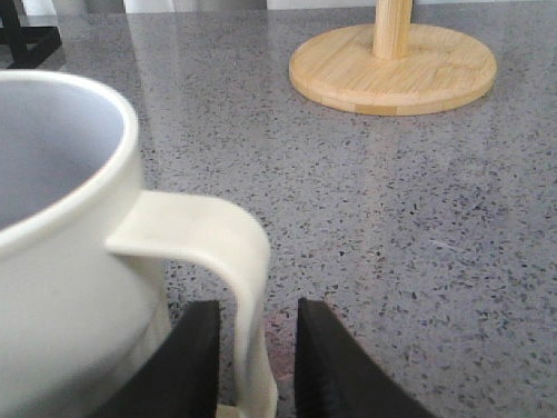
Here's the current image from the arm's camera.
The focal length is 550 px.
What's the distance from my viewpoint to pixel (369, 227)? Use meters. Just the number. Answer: 0.238
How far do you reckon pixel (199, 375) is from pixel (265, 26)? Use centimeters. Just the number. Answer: 42.1
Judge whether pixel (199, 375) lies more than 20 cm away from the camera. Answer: No.
